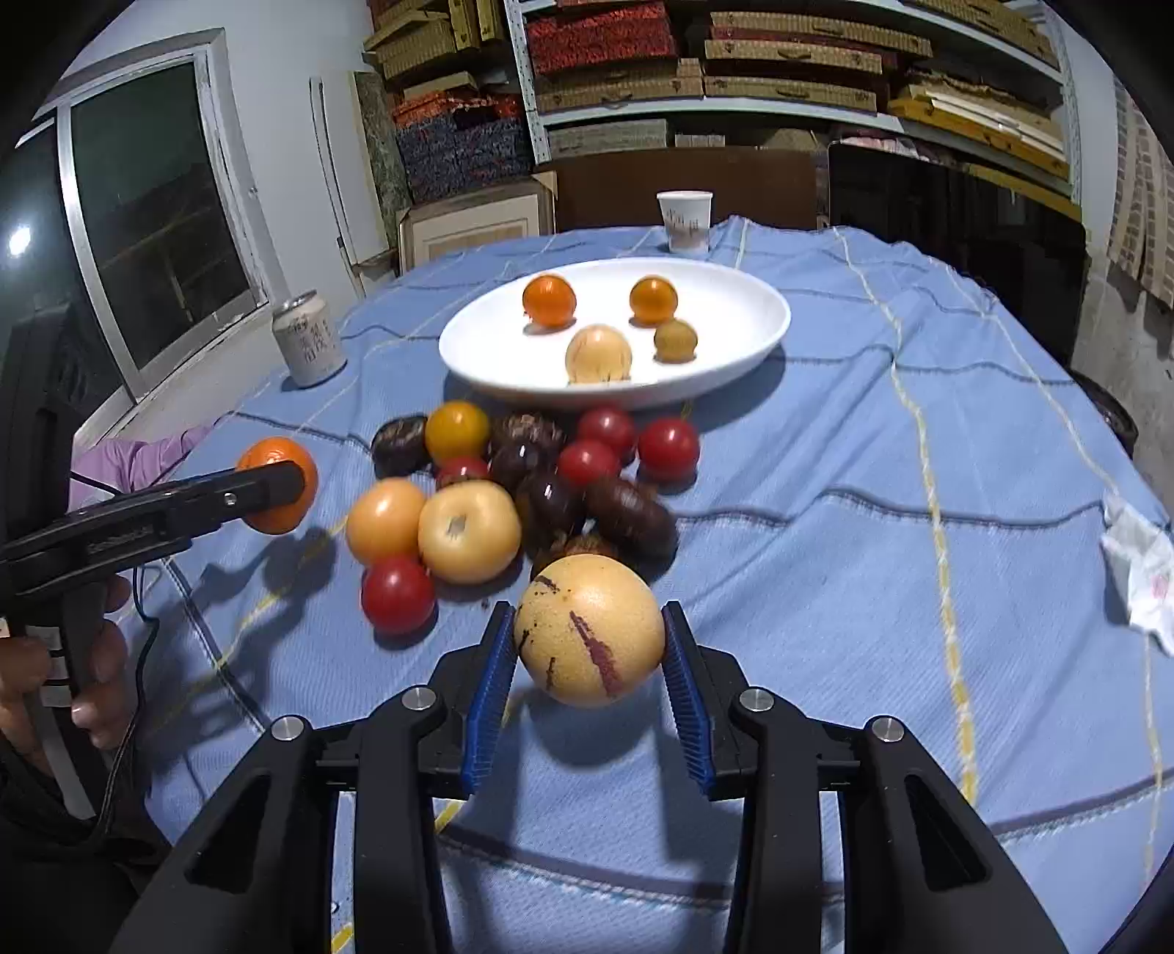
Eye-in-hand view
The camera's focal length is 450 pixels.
**Question:** How far from the camera would you say the melon seen at column 589, row 630 is?
**Answer:** roughly 10.2 centimetres

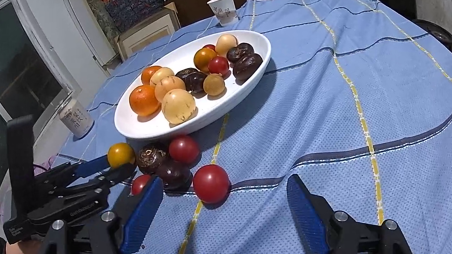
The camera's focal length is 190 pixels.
**Question:** How far from the camera would you say the red tomato seen at column 211, row 183 is?
**Answer:** roughly 14.1 centimetres

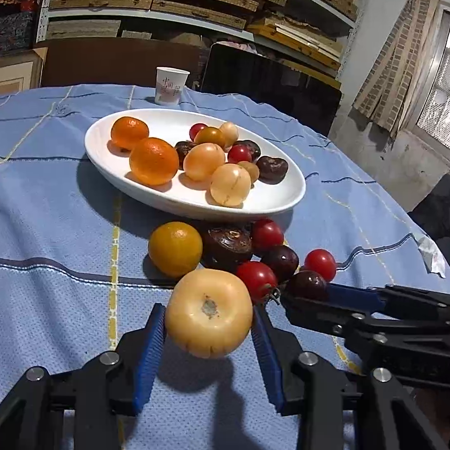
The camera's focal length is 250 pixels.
**Question:** How far from the camera would you say the paper cup seen at column 171, row 86 is?
**Answer:** roughly 45.0 centimetres

